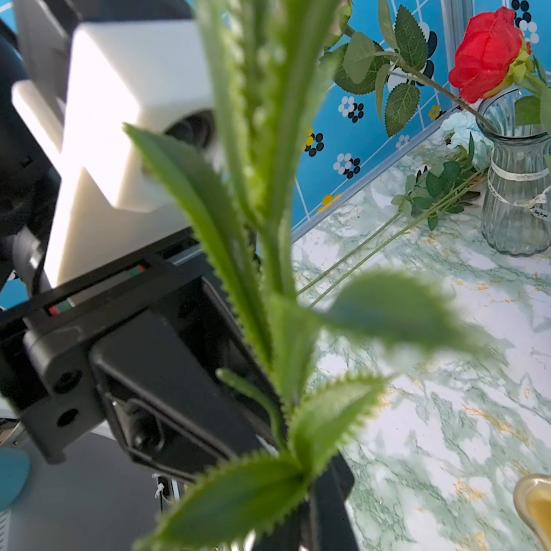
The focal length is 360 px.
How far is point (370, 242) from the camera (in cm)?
65.2
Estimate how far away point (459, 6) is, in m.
0.672
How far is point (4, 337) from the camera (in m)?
0.108
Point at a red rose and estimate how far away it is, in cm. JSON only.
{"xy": [489, 52], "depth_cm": 33.3}
